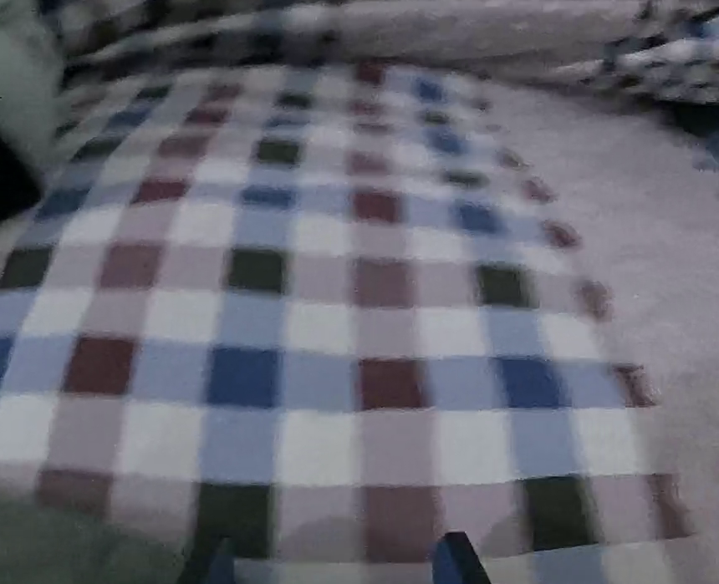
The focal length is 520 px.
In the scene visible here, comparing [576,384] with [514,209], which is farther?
[514,209]

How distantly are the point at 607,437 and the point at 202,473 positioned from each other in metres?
0.136

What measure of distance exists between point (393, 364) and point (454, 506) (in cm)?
5.4

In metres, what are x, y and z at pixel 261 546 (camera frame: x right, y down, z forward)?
(-0.027, 0.068, 0.125)

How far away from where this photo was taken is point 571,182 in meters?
0.301

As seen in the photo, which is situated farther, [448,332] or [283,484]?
[448,332]

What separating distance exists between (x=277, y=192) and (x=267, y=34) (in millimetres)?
182

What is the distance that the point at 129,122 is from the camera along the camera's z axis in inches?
10.84

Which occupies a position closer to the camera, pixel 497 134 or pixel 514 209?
pixel 514 209

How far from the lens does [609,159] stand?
349mm

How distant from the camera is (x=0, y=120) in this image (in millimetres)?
174

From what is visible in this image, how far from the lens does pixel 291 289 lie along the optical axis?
19.4 cm

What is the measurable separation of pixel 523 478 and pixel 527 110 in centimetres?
32.1

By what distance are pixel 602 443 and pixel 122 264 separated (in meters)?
0.191

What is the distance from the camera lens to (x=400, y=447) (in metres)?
0.153

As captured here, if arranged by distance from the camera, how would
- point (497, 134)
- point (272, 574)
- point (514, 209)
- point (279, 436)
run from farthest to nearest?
1. point (497, 134)
2. point (514, 209)
3. point (279, 436)
4. point (272, 574)

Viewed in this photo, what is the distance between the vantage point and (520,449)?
15.5 cm

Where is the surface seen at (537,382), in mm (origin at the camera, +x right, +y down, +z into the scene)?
(64, 30, 176)

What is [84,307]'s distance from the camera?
0.172 meters

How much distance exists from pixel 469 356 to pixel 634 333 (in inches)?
3.37

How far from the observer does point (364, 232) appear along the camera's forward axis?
0.738 ft

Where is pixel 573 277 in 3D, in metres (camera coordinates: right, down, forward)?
(0.098, -0.010, 0.225)

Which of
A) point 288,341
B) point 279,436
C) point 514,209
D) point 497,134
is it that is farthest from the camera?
point 497,134
